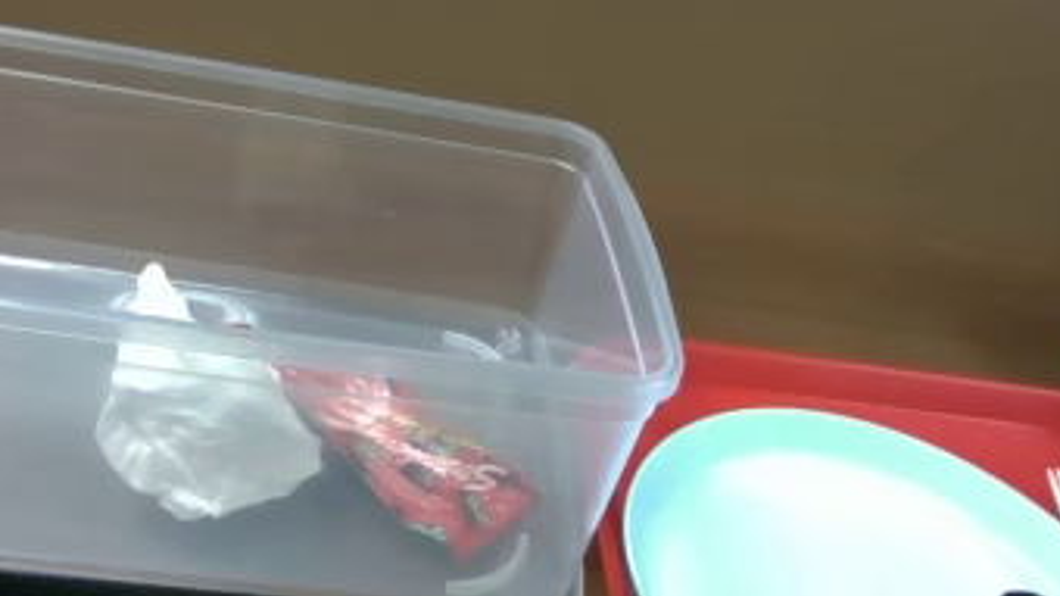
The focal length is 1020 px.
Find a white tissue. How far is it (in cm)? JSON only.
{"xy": [207, 441], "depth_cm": 26.9}
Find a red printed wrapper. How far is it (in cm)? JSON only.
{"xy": [450, 488], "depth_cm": 28.1}
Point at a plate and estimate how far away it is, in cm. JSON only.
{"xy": [830, 547], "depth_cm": 37.3}
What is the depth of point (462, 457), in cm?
27.3
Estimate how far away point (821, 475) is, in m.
0.41
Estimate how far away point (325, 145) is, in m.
0.41
